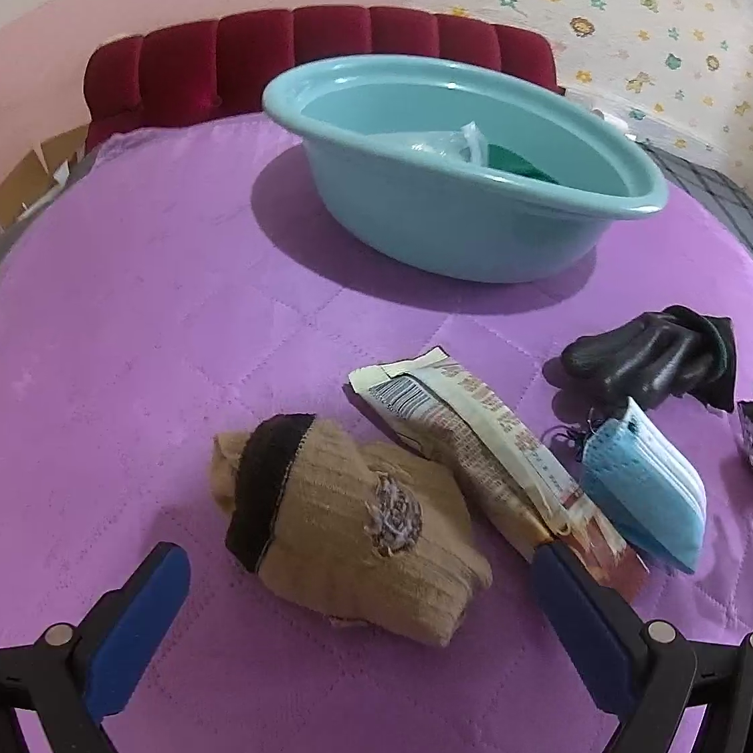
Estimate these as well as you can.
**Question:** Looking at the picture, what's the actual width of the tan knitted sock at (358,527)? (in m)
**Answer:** 0.068 m

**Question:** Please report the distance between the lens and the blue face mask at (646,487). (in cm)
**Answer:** 13.9 cm

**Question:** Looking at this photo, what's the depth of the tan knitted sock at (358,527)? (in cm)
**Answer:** 12.1 cm

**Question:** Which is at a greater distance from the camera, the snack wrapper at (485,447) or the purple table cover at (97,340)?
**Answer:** The purple table cover

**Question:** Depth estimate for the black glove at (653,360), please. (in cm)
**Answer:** 17.1 cm

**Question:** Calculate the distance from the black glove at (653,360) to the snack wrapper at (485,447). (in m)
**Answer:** 0.115 m

